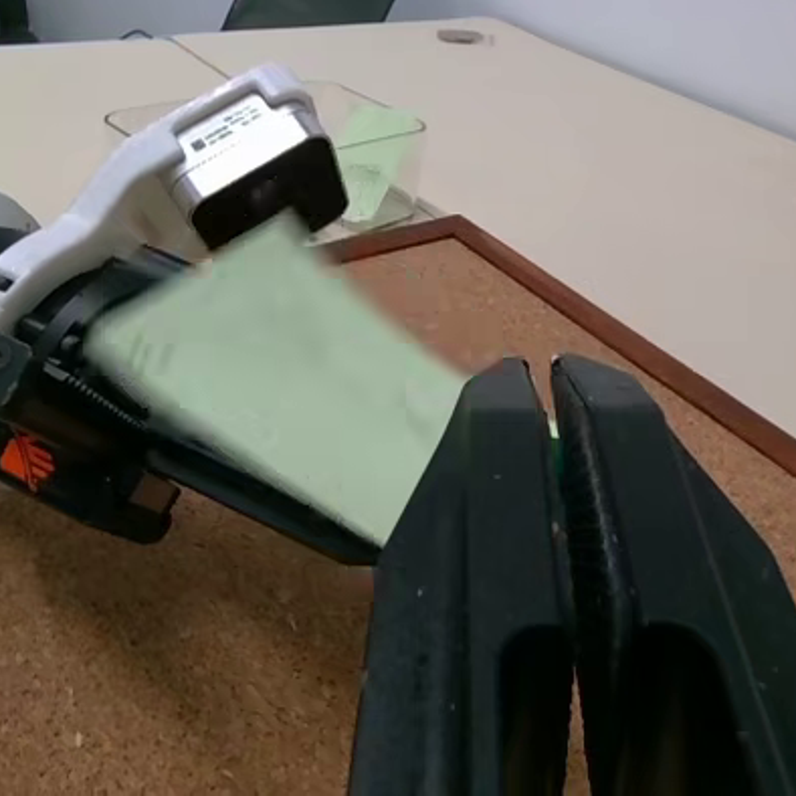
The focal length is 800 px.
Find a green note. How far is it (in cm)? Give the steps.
Position in the image: (257, 350)
Opposite edges: (227, 452), (341, 278)
Apparent span = √((341 − 227)² + (452 − 278)²) = 208 px
Real span ≈ 4.4 cm
Distance = focal length × real span / apparent span = 800 × 4.4 / 208 = 16.9 cm
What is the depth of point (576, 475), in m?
0.075
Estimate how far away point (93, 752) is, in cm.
17.5
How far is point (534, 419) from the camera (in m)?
0.077
